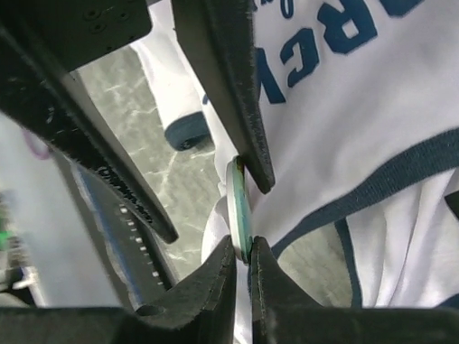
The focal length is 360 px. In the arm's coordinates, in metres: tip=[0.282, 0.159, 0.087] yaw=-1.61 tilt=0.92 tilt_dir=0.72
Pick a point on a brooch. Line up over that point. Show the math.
Brooch: pixel (239, 212)
Where the gripper would land: (281, 230)
Error right in the image: about 0.013 m (measured parallel to the ground, though from here the point appears left of the landing spot)
Error up in the image: about 0.021 m
Image right, in the arm's axes = (cos(yaw), sin(yaw)) = (cos(-1.61), sin(-1.61)) = (-0.039, -0.999)
Image up, in the arm's axes = (-sin(yaw), cos(yaw)) = (0.999, -0.039)
Move = error right * image right + error up * image up = 0.013 * (-0.039, -0.999) + 0.021 * (0.999, -0.039) = (0.020, -0.014) m
Goal = tip + move = (0.282, 0.159) + (0.020, -0.014) = (0.302, 0.145) m
Length of the move = sqrt(0.020^2 + (-0.014)^2) = 0.024 m
Lined up before the move (within 0.02 m)? 0.024 >= 0.02, so no
